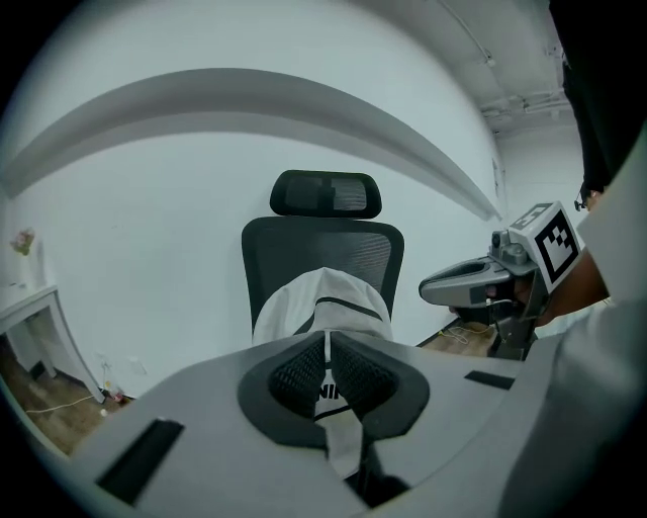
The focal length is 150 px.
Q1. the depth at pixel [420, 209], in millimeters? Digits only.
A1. 794

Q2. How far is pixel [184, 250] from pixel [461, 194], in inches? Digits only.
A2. 73.9

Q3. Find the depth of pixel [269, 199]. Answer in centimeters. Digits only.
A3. 47.8

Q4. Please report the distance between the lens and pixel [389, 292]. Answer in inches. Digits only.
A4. 19.2

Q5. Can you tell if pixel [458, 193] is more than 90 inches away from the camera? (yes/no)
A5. no

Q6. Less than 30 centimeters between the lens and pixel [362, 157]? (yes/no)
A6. no

